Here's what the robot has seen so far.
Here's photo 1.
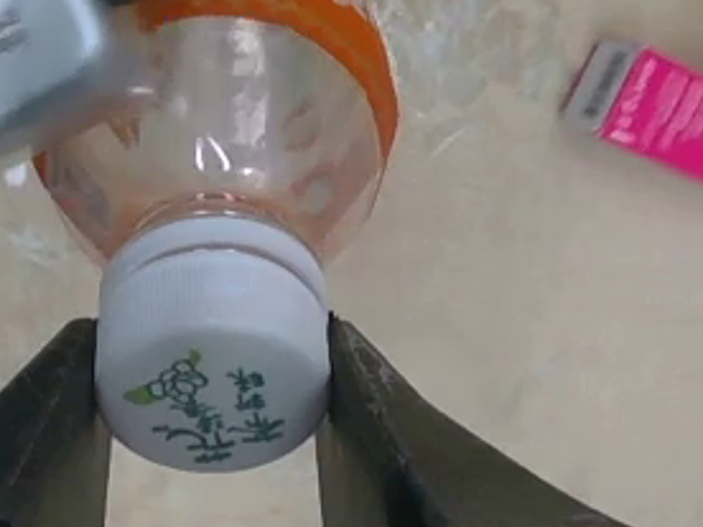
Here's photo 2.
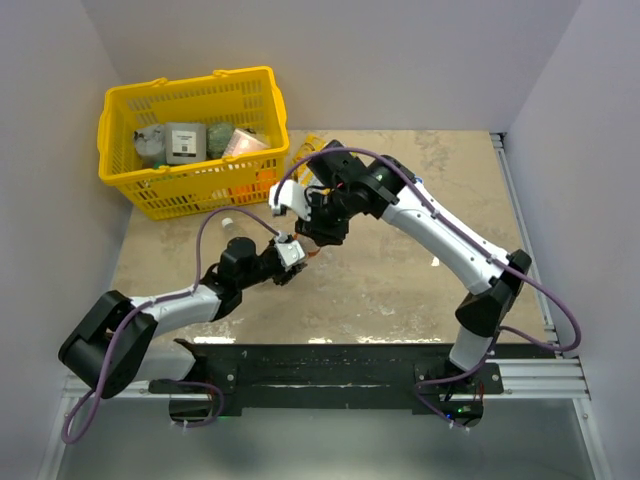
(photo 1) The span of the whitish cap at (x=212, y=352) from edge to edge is 2.8cm.
